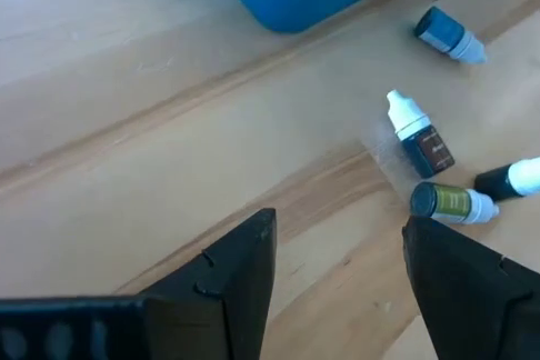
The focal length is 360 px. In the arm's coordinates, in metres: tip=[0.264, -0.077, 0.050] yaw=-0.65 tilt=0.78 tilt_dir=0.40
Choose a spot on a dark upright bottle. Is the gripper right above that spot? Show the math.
Dark upright bottle: at (419, 142)
Spot straight below the gripper: (278, 241)
Gap right in the image ~ 0.065 m
Gap up in the image ~ 0.050 m
Image right, in the arm's axes = (cos(yaw), sin(yaw)) = (cos(-0.65), sin(-0.65)) = (0.796, -0.605)
Image up, in the arm's axes = (-sin(yaw), cos(yaw)) = (0.605, 0.796)
Move = gap right * image right + gap up * image up = 0.065 * (0.796, -0.605) + 0.050 * (0.605, 0.796) = (0.082, 0.000) m
Goal = tip + move = (0.264, -0.077) + (0.082, 0.000) = (0.346, -0.077) m
Distance to move = sqrt(0.082**2 + 0.000**2) = 0.082 m
Lined up (within 0.02 m)? 0.082 >= 0.02, so no
